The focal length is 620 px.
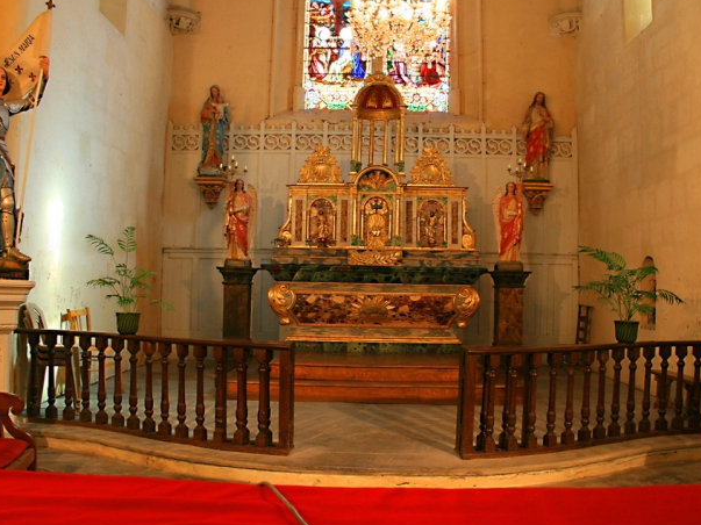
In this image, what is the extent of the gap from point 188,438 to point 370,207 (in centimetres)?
506

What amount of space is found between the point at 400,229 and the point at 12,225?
524 centimetres

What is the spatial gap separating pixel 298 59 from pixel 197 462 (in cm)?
878

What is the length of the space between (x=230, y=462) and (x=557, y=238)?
7.89 metres

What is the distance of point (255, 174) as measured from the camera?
11146 millimetres

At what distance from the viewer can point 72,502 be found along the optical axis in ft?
5.22

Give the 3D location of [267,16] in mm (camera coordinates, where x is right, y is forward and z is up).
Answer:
(-1504, 11493, 4496)

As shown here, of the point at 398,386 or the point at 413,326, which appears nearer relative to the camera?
the point at 398,386

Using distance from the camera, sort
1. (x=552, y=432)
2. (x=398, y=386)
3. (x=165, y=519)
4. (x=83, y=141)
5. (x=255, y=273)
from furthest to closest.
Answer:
1. (x=255, y=273)
2. (x=83, y=141)
3. (x=398, y=386)
4. (x=552, y=432)
5. (x=165, y=519)

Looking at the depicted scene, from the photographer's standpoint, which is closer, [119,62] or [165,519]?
[165,519]

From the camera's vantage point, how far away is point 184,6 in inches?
442

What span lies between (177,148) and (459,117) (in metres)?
5.11

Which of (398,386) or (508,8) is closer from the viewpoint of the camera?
(398,386)

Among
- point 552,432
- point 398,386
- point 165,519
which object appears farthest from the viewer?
point 398,386

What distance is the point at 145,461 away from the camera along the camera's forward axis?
496cm

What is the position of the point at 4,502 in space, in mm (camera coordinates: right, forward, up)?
(-868, 1599, -602)

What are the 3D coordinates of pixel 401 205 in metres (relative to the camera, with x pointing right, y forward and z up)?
(0.77, 9.30, 0.86)

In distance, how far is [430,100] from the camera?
38.2ft

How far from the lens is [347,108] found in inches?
457

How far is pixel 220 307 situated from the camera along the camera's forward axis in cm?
1101

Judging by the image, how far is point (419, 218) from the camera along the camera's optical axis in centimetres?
937

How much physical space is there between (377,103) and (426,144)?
1407mm

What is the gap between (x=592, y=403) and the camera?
7.02 m
